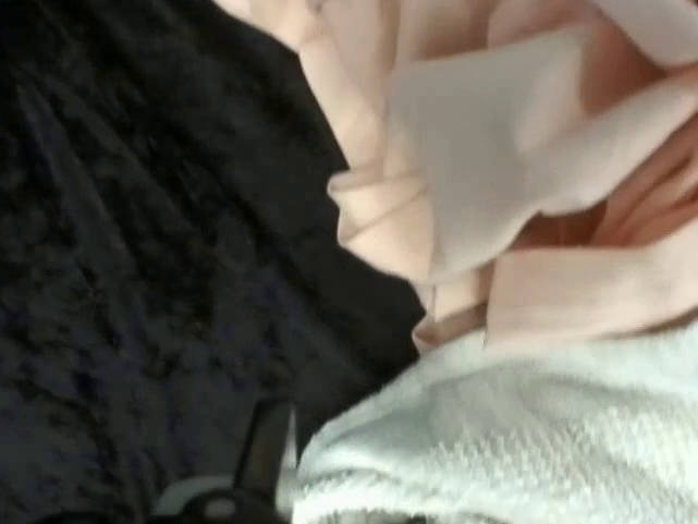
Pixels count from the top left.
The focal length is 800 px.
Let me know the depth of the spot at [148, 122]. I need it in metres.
0.293 m
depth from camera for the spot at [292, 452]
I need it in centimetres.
14.2 cm
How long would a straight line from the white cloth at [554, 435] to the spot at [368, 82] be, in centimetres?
12.5 cm
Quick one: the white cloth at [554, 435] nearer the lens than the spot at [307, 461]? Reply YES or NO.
YES
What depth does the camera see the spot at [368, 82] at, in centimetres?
26.0 cm
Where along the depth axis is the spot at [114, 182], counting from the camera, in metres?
0.300 m
